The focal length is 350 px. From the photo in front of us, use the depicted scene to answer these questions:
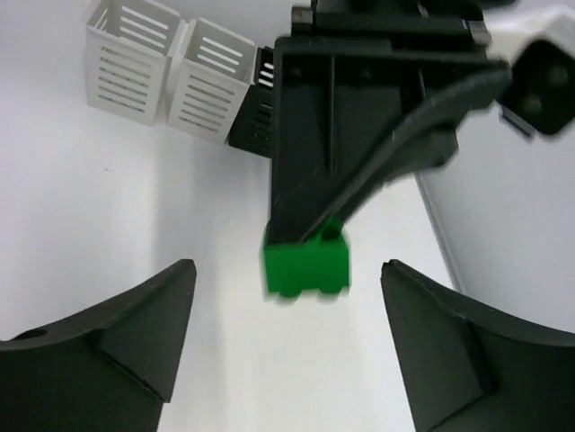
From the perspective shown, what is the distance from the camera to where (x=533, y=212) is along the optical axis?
50.1 cm

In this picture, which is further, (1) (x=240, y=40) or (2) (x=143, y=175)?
(1) (x=240, y=40)

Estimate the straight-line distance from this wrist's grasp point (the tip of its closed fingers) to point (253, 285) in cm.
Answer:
25.1

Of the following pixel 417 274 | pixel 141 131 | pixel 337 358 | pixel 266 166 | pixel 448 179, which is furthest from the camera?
pixel 448 179

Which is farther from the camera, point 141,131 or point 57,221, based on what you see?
point 141,131

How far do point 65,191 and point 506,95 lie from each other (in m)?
0.378

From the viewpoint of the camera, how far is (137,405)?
0.097 metres

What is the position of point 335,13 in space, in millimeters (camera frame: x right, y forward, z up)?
(17, 143, 84)

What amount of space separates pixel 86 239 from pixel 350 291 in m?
0.301

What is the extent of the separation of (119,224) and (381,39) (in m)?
0.312

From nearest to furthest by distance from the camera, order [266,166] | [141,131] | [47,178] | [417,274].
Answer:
[417,274]
[47,178]
[141,131]
[266,166]

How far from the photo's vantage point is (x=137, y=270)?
343mm

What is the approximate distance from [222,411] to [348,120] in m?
0.289

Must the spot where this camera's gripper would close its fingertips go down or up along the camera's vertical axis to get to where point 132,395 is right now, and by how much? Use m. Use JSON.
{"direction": "down", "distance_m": 0.025}

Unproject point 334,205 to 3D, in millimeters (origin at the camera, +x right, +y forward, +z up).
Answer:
(15, 129, 5)

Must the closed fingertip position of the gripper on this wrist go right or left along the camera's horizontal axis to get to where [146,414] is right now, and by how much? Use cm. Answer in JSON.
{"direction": "left", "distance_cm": 4.1}

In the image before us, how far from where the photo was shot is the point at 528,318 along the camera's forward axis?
1.624 ft

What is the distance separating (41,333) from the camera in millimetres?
79

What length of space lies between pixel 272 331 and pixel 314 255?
27.7 cm

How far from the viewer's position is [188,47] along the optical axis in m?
0.384

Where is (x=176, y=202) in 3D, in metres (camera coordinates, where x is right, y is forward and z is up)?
(-0.132, 0.398, 0.020)

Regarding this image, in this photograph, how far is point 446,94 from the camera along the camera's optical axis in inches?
5.37

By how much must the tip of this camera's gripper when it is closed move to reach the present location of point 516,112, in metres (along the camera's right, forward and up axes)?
(0.121, 0.037, 0.079)

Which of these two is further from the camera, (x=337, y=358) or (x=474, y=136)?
(x=474, y=136)

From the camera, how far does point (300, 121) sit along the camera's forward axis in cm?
13.7

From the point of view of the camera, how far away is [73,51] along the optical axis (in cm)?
43.4

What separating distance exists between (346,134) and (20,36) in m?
0.473
